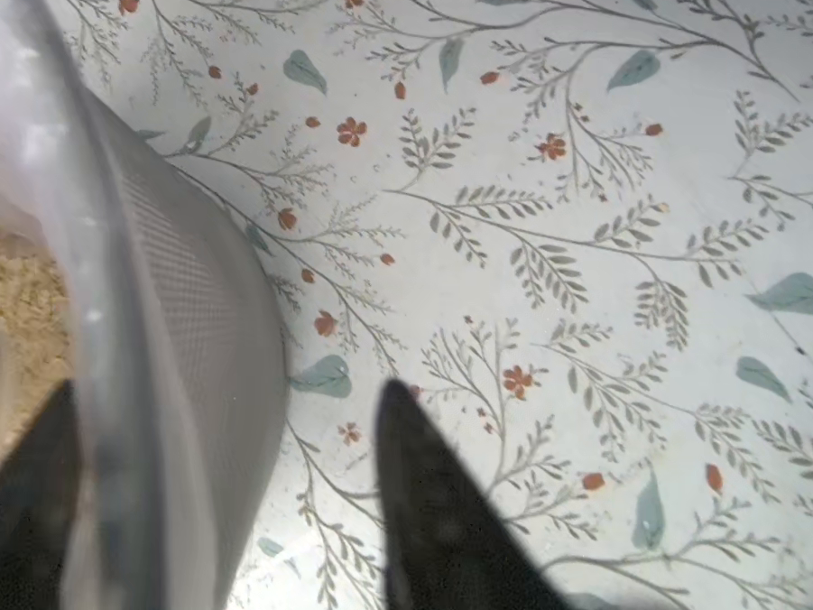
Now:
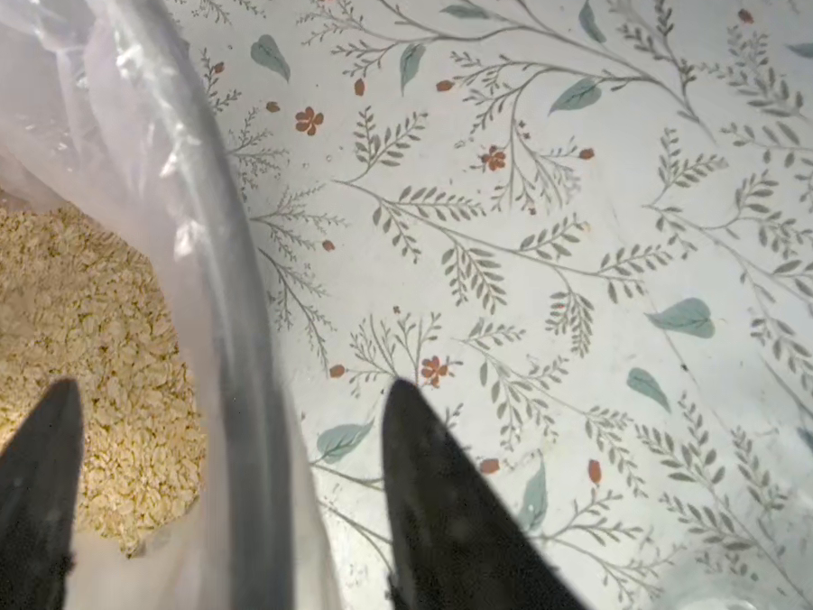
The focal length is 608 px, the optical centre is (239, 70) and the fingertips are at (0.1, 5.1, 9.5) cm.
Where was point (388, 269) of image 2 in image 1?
[454, 277]
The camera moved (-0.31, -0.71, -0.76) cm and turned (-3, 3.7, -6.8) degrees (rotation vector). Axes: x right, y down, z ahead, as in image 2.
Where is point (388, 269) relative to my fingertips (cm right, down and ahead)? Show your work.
Same point in image 1: (454, 277)
Lens distortion: small, but non-square pixels can throw off triangulation
Depth ≈ 34.2 cm
Right of the camera ≈ 8.4 cm
Down from the camera ≈ 10.4 cm
From the fingertips = (right, down, depth) - fingertips = (8.4, 10.4, 34.2) - (0.1, 5.1, 9.5) = (8.3, 5.3, 24.7) cm
Would closing now pinch that exact spot? no
